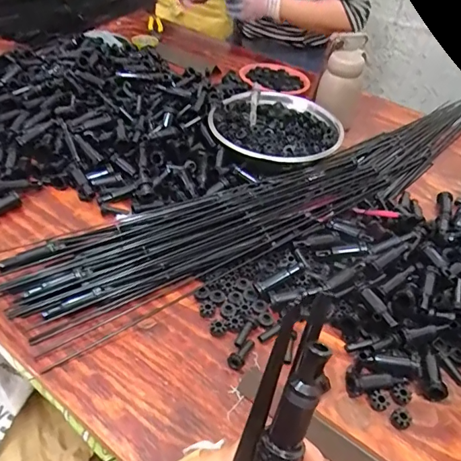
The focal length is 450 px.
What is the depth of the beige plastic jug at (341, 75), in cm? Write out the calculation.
Edges: (366, 34), (343, 126)
Physical span ≈ 18.8 cm
Apparent span = √((366 − 343)² + (126 − 34)²) = 95 px
Distance = focal length × physical span ÷ apparent span = 450 × 18.8 ÷ 95 = 89.1 cm
